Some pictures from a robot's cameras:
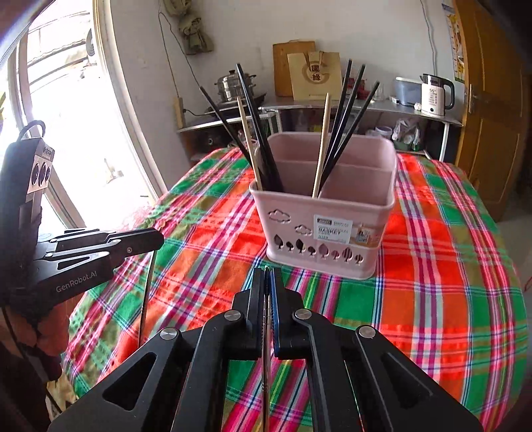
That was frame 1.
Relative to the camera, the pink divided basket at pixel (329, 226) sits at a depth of 20 centimetres.
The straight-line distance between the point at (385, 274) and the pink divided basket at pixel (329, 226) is 11 centimetres.
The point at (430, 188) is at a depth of 32 centimetres.
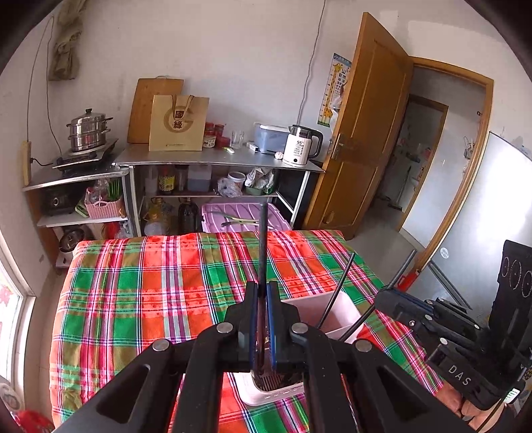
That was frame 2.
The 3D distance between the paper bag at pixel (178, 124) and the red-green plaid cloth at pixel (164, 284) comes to 94 centimetres.
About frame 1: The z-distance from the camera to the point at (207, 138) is 143 centimetres.
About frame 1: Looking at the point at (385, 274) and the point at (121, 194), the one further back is the point at (121, 194).
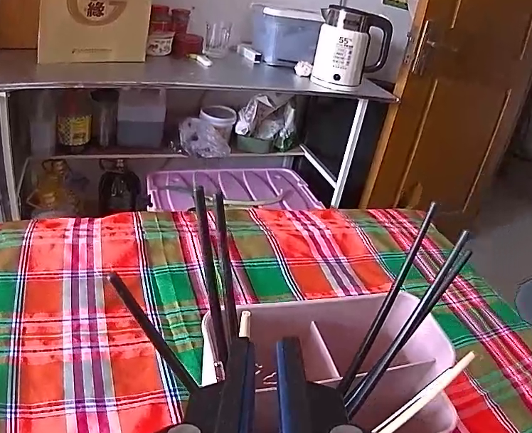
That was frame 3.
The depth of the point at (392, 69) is 150 centimetres.
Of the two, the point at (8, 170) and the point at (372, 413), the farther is the point at (8, 170).
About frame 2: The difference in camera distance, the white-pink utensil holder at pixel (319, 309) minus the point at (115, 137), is -78 centimetres.
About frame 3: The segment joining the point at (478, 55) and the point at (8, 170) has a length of 155 centimetres.
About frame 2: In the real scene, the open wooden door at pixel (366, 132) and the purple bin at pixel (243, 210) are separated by 106 centimetres, point to point.
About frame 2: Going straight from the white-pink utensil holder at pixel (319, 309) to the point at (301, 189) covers 111 centimetres.
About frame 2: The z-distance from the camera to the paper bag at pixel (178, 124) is 98 centimetres.
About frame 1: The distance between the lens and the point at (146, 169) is 122 centimetres.
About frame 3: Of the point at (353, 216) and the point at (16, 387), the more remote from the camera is the point at (353, 216).
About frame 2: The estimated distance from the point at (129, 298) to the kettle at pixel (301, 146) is 110 centimetres.
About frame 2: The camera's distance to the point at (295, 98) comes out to 140 centimetres.
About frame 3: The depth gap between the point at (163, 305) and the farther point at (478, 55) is 95 centimetres.
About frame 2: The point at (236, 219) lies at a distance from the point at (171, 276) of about 93 centimetres.
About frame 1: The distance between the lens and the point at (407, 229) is 26 centimetres.
